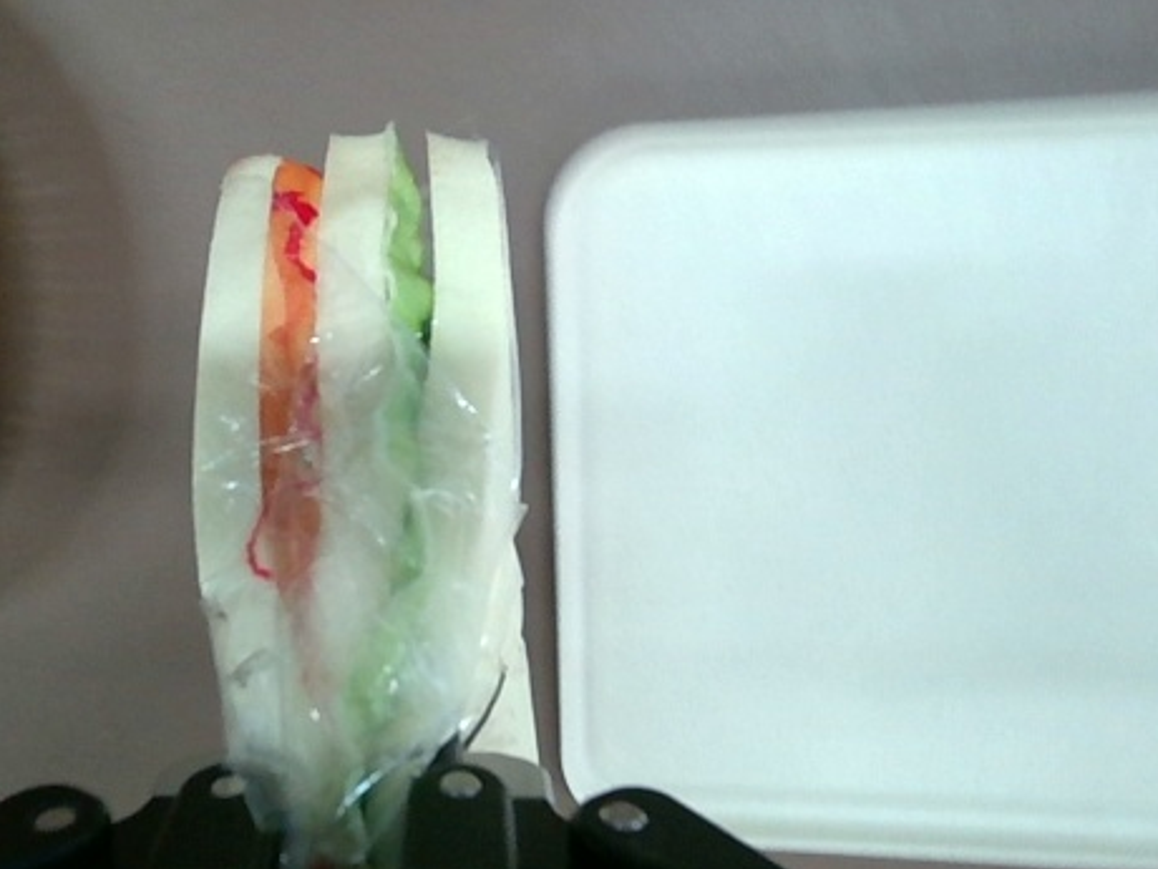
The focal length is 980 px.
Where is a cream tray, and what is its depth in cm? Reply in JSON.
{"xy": [907, 482], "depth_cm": 34.4}
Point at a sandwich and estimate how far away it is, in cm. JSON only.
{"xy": [358, 472], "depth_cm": 14.5}
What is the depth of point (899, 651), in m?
0.355
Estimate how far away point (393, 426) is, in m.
0.149
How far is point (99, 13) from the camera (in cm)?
36.2
